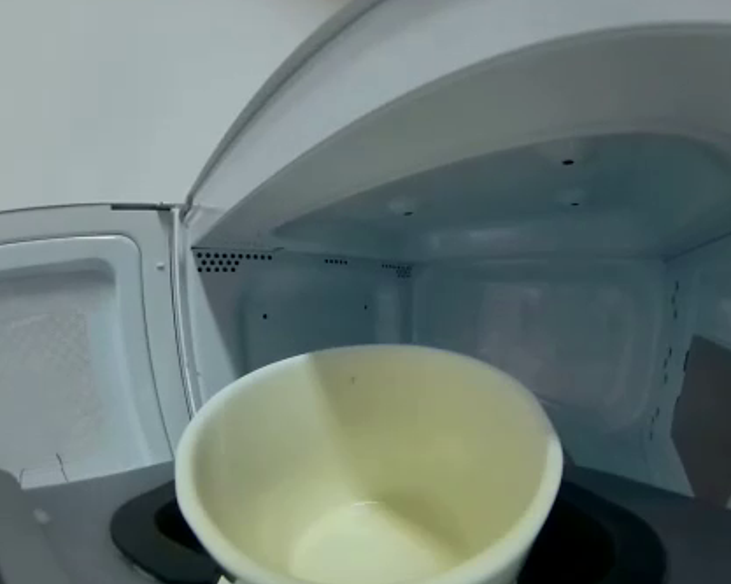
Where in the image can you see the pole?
can't see any pole
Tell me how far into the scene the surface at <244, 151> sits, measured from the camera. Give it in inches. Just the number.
3
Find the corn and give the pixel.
not in view
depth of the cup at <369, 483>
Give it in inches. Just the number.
4
